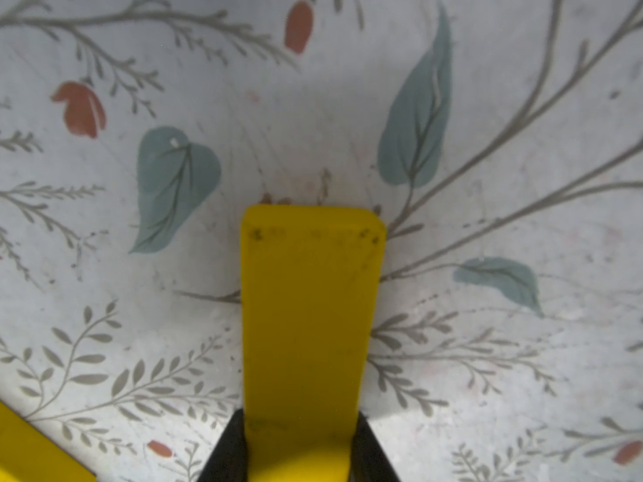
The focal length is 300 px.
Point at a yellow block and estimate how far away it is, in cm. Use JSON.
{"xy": [286, 382], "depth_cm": 7.5}
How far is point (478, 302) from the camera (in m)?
0.079
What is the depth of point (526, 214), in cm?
7.1
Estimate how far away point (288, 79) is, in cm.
6.3
